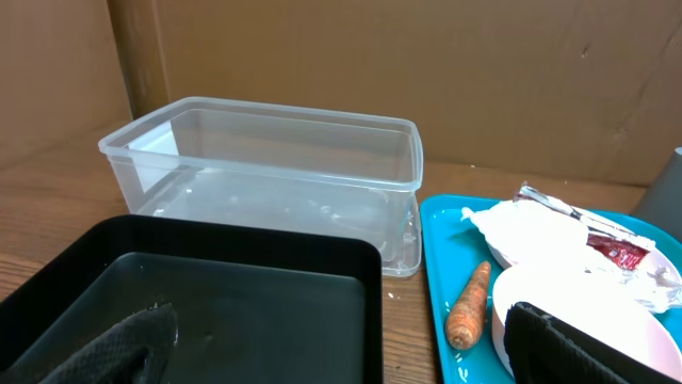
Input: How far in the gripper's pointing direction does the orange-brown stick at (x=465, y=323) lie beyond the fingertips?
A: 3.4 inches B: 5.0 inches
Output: B
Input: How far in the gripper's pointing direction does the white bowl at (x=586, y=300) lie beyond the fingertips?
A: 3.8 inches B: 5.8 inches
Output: B
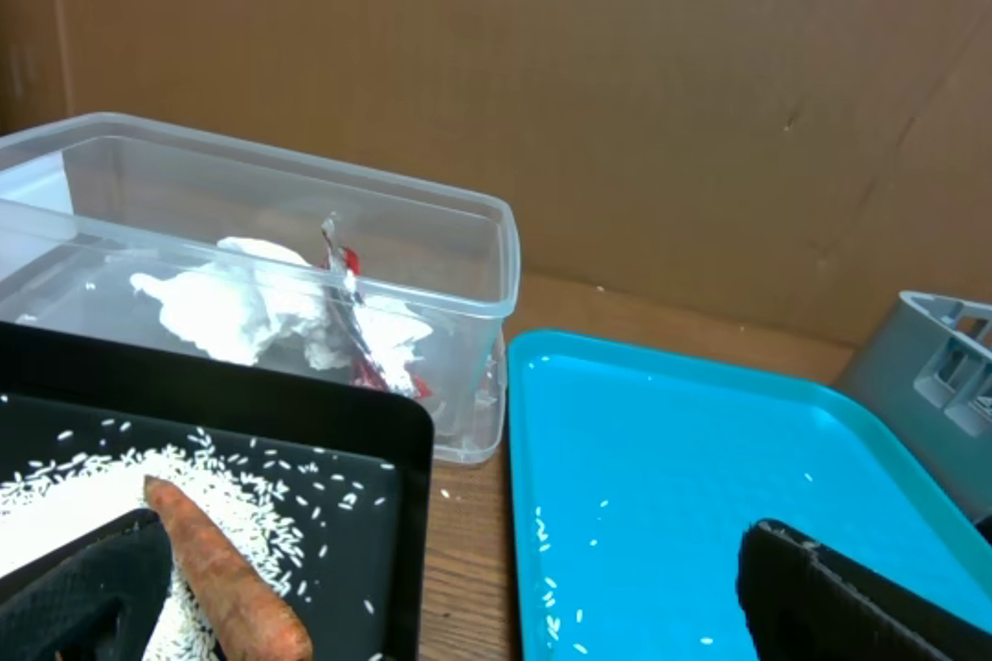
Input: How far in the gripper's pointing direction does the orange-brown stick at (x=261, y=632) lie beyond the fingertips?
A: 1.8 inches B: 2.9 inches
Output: B
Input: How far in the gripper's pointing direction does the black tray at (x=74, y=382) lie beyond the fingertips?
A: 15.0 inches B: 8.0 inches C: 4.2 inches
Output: B
